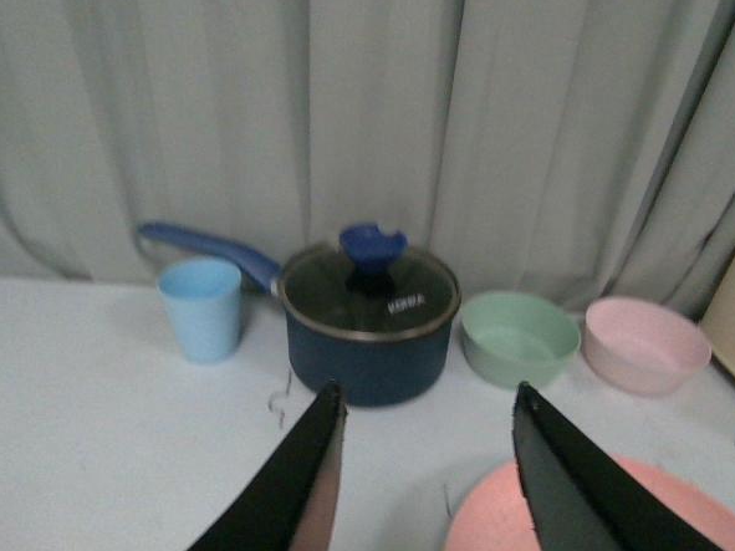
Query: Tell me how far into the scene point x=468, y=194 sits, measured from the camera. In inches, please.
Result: 19.0in
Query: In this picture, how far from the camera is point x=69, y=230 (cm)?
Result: 53.1cm
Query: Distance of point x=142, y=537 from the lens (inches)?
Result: 13.3in
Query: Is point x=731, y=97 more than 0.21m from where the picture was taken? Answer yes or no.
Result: yes
